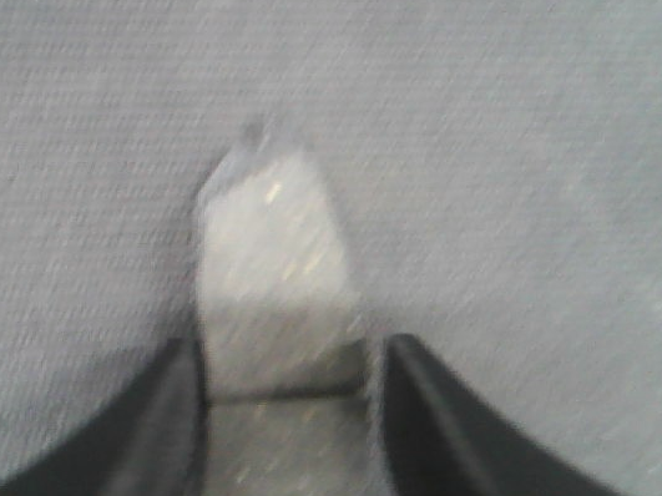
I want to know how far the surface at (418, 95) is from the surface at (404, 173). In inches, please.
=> 0.8 inches
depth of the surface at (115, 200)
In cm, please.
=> 13.6 centimetres
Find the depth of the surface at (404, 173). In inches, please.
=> 5.9 inches
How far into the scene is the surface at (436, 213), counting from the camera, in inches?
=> 6.0 inches
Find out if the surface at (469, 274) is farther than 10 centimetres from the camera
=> yes
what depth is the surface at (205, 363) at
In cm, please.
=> 11.8 centimetres
